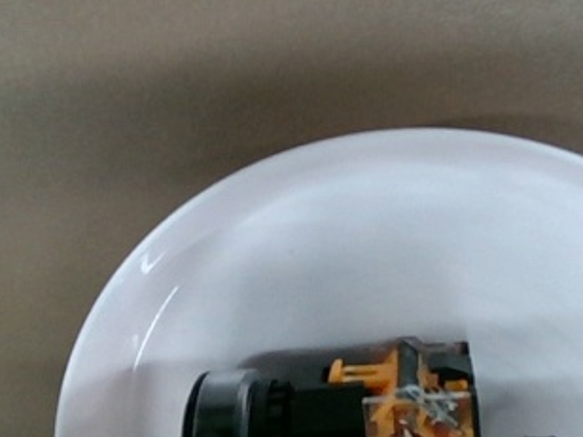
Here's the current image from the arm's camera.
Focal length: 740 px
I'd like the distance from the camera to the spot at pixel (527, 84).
162 mm
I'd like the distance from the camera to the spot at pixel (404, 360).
172 mm
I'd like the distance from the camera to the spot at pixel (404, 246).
173 mm
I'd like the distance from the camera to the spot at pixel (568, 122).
163 mm
